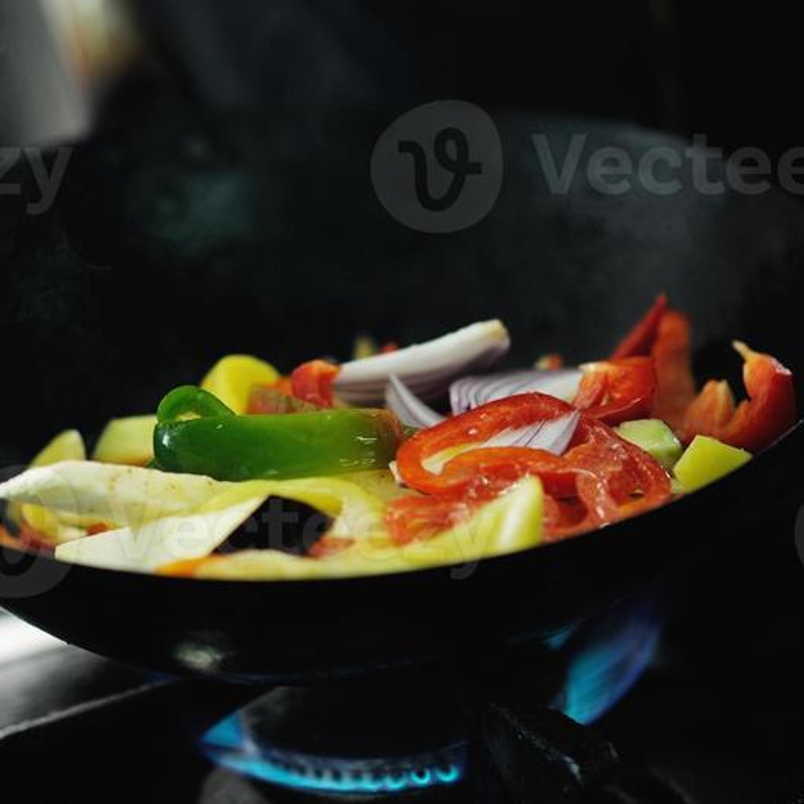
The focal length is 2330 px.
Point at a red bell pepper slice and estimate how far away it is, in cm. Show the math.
Position in the image: (564, 486)
Edges: (386, 511), (666, 474)
Size in pixels = √((666 - 386)² + (511 - 474)²) = 282 px
Physical size ≈ 7.7 cm
Distance = focal length × physical size / size in pixels = 2330 × 7.7 / 282 = 63.6 cm
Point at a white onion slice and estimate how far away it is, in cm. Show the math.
Position in the image: (423, 363)
Edges: (335, 391), (509, 337)
Size in pixels = √((509 - 335)² + (391 - 337)²) = 182 px
Physical size ≈ 5.6 cm
Distance = focal length × physical size / size in pixels = 2330 × 5.6 / 182 = 71.7 cm
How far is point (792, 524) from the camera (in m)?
0.766
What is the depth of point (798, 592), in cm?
74.3
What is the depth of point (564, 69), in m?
0.975
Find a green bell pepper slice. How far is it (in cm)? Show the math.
Position in the image: (269, 440)
Edges: (156, 434), (398, 443)
Size in pixels = √((398 - 156)² + (443 - 434)²) = 242 px
Physical size ≈ 6.9 cm
Distance = focal length × physical size / size in pixels = 2330 × 6.9 / 242 = 66.4 cm
